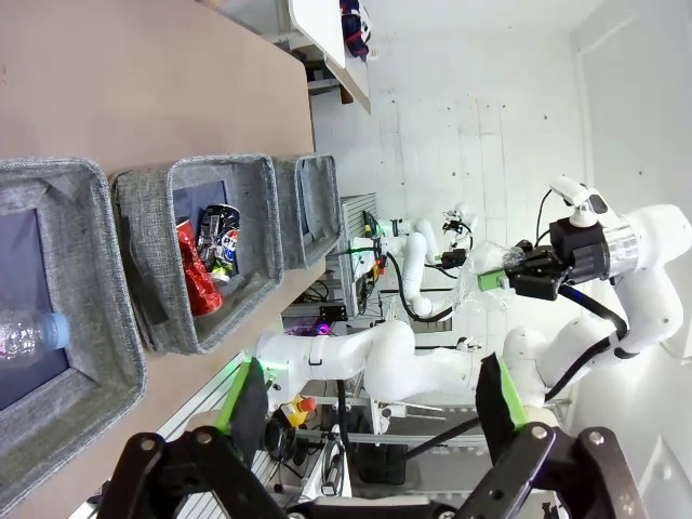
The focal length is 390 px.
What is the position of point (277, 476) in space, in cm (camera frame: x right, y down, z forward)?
(-22.4, 63.6, 106.0)

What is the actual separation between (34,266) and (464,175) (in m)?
3.471

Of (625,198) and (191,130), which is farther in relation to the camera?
(625,198)

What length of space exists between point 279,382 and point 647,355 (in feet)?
8.087

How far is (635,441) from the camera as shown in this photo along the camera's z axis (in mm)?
2079

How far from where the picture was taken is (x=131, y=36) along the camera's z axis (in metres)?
0.376

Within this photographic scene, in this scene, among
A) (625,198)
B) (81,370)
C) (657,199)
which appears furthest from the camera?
(625,198)

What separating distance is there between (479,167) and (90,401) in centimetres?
348.8

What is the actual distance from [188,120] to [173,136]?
0.050 m

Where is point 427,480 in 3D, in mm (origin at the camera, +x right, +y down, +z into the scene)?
(687, 1932, 3136)

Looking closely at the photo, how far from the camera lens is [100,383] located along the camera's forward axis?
1.083ft

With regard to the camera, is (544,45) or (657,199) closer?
(657,199)

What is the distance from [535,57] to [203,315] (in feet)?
11.998

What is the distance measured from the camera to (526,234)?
3.359m

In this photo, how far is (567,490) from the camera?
8.8 cm

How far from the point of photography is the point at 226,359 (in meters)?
0.606

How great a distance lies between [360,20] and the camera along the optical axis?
6.400ft

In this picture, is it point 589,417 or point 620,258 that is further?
point 589,417

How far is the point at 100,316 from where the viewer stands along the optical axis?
12.92 inches

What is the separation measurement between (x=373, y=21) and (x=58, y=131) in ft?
11.489

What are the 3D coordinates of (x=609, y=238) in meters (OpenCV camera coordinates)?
(0.344, -0.037, 0.444)

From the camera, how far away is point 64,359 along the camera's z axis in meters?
0.297

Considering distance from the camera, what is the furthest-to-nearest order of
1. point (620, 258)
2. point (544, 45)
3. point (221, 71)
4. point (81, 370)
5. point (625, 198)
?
point (544, 45), point (625, 198), point (221, 71), point (620, 258), point (81, 370)
